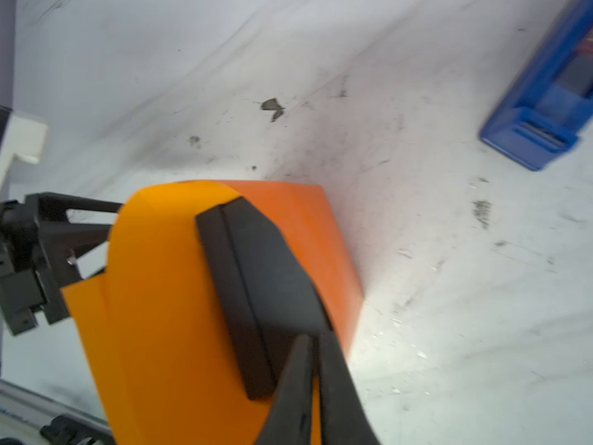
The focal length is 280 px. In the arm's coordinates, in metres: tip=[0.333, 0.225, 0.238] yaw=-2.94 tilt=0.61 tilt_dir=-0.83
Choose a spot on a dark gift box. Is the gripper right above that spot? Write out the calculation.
Dark gift box: pixel (260, 284)
Where the gripper would land: (378, 247)
Gap right in the image ≈ -0.070 m
Gap up in the image ≈ -0.009 m
Image right, in the arm's axes = (cos(yaw), sin(yaw)) = (cos(-2.94), sin(-2.94)) = (-0.980, -0.200)
Image up, in the arm's axes = (-sin(yaw), cos(yaw)) = (0.200, -0.980)
Move = gap right × image right + gap up × image up = -0.070 × (-0.980, -0.200) + (-0.009) × (0.200, -0.980) = (0.067, 0.023) m
Target = tip + move = (0.333, 0.225) + (0.067, 0.023) = (0.400, 0.248) m
Length of the move = √(0.067² + 0.023²) = 0.071 m
Lined up (within 0.02 m)? 0.071 ≥ 0.02, so no
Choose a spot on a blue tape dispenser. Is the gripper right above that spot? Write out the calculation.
Blue tape dispenser: pixel (591, 60)
Where the gripper would land: (378, 247)
Gap right in the image ≈ 0.158 m
Gap up in the image ≈ 0.140 m
Image right, in the arm's axes = (cos(yaw), sin(yaw)) = (cos(-2.94), sin(-2.94)) = (-0.980, -0.200)
Image up, in the arm's axes = (-sin(yaw), cos(yaw)) = (0.200, -0.980)
Move = gap right × image right + gap up × image up = 0.158 × (-0.980, -0.200) + 0.140 × (0.200, -0.980) = (-0.127, -0.169) m
Target = tip + move = (0.333, 0.225) + (-0.127, -0.169) = (0.206, 0.056) m
Length of the move = √((-0.127)² + (-0.169)²) = 0.211 m
Lined up (within 0.02 m)? 0.211 ≥ 0.02, so no
